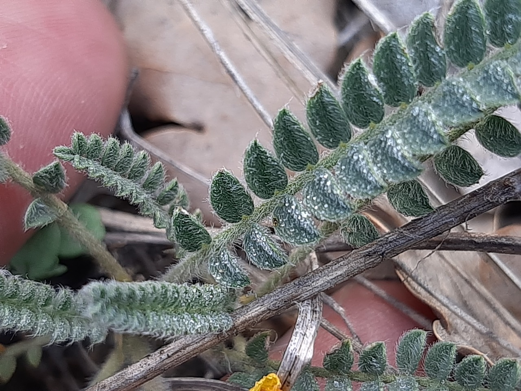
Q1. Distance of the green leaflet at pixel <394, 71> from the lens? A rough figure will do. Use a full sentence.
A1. The camera is separated from the green leaflet at pixel <394, 71> by 6 centimeters.

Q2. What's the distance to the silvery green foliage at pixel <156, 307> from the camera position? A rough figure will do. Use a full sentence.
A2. The scene depth at the silvery green foliage at pixel <156, 307> is 6 centimeters.

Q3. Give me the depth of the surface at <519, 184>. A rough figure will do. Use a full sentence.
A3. Judging by eye, the surface at <519, 184> is 6 centimeters from the camera.

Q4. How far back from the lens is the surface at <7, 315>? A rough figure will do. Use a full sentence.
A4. The distance between the lens and the surface at <7, 315> is 6 centimeters.

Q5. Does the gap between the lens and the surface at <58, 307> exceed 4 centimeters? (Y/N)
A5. Y

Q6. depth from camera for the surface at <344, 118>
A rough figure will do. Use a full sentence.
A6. The camera sees the surface at <344, 118> at a depth of 6 centimeters.

